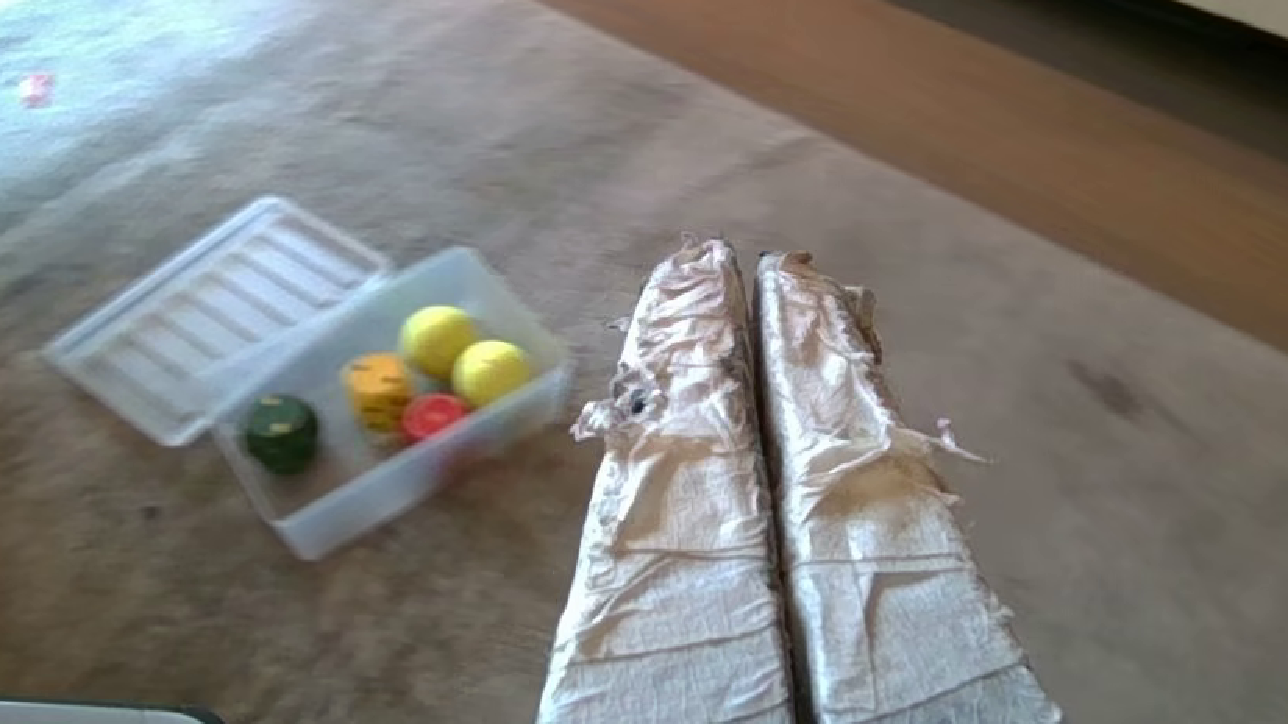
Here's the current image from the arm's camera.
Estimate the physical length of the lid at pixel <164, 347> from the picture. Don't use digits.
two hundred seventy-four millimetres
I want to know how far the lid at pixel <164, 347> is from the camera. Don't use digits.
nine hundred thirty-nine millimetres
